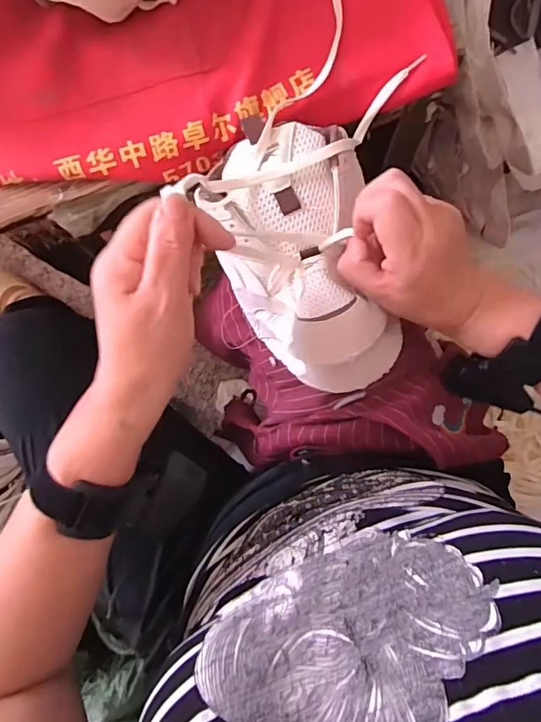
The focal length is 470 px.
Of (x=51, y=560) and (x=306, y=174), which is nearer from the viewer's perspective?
(x=51, y=560)

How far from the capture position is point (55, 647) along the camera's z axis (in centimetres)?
29.0

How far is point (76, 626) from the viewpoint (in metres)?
0.306

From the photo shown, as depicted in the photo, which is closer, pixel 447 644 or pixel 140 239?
pixel 447 644

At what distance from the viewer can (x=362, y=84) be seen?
1.292ft

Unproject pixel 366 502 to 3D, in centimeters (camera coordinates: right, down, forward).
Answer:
(6.9, 10.2, 33.6)

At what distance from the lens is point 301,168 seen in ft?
1.175

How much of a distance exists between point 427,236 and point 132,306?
198 millimetres

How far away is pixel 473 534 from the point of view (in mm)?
254

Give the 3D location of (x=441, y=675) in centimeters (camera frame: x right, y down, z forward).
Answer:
(7.8, 14.4, 21.4)

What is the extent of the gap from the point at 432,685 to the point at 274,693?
0.074m

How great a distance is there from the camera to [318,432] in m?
0.405

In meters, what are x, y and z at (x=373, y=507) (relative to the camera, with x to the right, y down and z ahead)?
(0.072, 0.102, 0.326)

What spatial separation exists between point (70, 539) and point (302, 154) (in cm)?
31.4

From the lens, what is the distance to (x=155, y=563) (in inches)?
16.30

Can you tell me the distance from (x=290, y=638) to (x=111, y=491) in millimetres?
133

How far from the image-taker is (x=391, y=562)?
258 millimetres

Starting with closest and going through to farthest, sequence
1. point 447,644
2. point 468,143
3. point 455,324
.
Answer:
point 447,644 < point 455,324 < point 468,143

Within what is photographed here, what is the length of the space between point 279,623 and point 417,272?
234 mm

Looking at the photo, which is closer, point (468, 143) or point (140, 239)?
point (140, 239)

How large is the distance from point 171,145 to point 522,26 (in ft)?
1.418

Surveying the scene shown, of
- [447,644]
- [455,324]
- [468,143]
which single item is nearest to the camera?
[447,644]

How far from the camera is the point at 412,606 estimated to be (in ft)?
0.774
